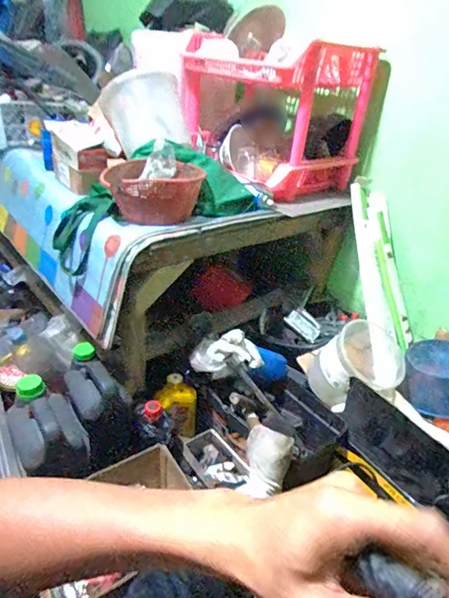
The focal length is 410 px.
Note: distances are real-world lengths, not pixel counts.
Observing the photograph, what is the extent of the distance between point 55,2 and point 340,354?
1.87 meters

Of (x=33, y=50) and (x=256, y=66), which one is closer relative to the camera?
(x=256, y=66)

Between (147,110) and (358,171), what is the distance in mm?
581

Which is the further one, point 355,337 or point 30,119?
point 30,119

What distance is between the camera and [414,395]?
0.94 meters

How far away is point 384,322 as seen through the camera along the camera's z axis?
1.06 metres

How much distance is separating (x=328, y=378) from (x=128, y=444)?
47.8 centimetres

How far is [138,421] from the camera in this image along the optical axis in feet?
2.98

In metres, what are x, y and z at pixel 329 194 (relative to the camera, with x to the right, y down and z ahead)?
(0.282, -0.282, 1.101)

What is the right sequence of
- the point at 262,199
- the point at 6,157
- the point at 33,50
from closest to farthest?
the point at 262,199 → the point at 6,157 → the point at 33,50

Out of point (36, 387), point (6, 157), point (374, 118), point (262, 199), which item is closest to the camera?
point (36, 387)

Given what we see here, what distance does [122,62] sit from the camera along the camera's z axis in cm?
116.1

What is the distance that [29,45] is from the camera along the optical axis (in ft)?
5.23

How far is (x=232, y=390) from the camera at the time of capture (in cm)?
94.8

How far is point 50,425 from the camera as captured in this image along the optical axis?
0.75 meters

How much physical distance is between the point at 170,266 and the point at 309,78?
507 mm

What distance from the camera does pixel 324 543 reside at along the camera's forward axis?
202mm

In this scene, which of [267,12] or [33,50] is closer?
[267,12]

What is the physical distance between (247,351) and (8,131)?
3.317 feet

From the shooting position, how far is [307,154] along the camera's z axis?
1041mm

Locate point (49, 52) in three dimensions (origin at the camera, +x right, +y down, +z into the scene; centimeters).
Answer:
(-73.8, -104.4, 172.6)

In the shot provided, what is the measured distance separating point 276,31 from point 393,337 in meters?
0.85

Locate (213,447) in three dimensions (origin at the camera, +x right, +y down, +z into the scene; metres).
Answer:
(-0.028, 0.391, 1.077)
